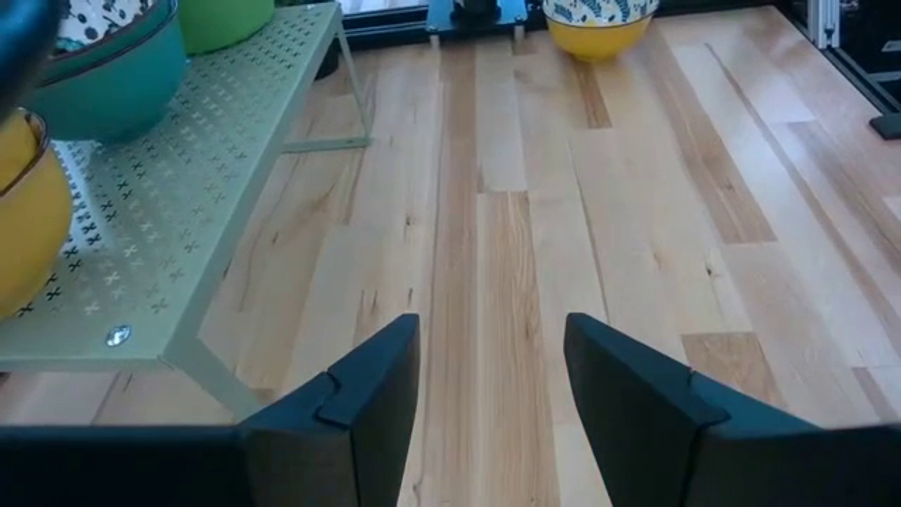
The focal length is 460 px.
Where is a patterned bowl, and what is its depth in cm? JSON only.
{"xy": [596, 27], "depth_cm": 46.5}
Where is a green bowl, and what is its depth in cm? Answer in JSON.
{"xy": [220, 21], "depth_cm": 31.8}
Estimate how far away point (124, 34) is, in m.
0.216
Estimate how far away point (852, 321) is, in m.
0.283
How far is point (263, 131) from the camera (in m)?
0.257
